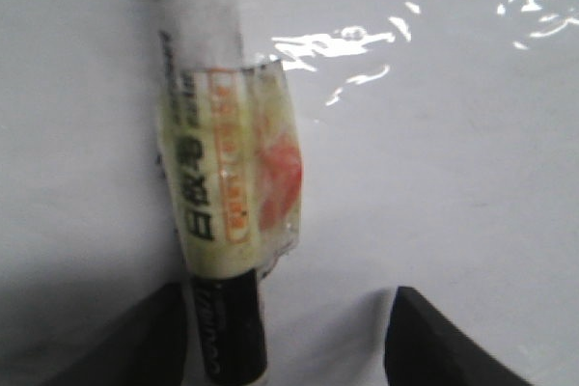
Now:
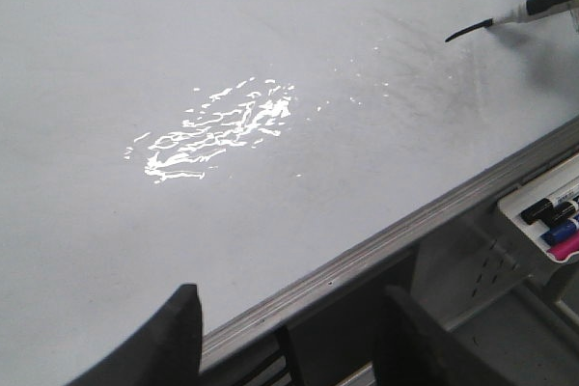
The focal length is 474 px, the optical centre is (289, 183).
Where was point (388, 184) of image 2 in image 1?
out of view
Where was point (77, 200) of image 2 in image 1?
hidden
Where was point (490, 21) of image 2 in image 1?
out of view
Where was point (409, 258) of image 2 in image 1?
out of view
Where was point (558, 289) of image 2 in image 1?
out of view
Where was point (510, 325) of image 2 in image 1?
out of view
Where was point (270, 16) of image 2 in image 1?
out of view
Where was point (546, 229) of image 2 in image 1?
out of view
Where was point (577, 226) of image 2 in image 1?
out of view
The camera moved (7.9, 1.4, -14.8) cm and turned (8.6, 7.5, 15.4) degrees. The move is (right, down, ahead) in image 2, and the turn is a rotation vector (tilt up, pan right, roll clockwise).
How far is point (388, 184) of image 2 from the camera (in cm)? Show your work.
Match in image 1: out of view, so can't triangulate
Estimated depth ≈ 32.3 cm
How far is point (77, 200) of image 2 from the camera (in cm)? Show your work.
Match in image 1: hidden, so can't triangulate
Estimated depth ≈ 25.5 cm
